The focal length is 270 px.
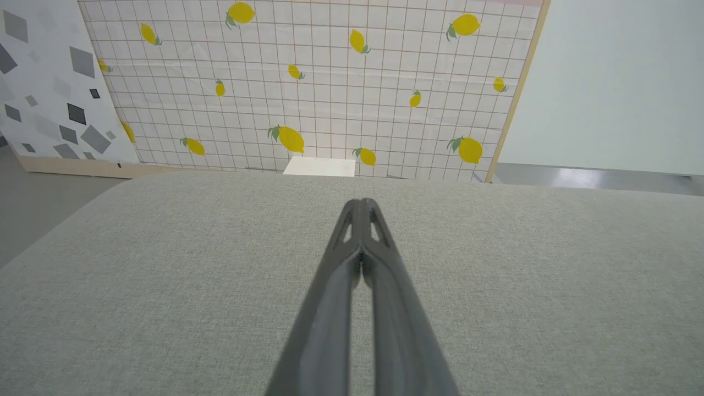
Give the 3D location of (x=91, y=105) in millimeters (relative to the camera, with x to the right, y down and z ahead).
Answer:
(-855, -275, 871)

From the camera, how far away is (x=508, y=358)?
0.181 meters

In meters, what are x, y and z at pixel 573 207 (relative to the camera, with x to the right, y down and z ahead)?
(0.296, 0.025, 0.348)

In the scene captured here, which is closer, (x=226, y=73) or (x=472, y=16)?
(x=472, y=16)

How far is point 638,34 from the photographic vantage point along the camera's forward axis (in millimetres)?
815

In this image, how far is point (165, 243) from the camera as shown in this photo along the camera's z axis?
0.278 metres

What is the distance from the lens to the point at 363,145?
35.48 inches

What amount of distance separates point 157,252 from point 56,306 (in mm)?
84

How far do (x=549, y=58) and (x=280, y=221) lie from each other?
3.446 feet

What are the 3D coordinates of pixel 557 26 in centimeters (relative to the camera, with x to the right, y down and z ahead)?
(66.0, -51.2, 82.4)

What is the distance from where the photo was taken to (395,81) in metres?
0.786

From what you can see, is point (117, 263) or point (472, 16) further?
point (472, 16)

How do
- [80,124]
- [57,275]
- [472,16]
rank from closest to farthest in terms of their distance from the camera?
[57,275]
[472,16]
[80,124]

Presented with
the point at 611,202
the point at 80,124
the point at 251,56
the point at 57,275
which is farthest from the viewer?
the point at 80,124

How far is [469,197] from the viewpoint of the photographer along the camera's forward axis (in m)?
0.363

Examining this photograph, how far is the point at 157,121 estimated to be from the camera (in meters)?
0.897

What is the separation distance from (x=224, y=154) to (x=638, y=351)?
1.034 meters

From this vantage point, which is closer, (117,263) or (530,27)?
(117,263)

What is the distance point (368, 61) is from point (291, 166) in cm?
39.7

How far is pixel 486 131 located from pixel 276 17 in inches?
27.30

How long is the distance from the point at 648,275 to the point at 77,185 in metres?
1.532

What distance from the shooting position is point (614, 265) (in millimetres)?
257

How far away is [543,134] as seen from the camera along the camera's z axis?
1.019 metres
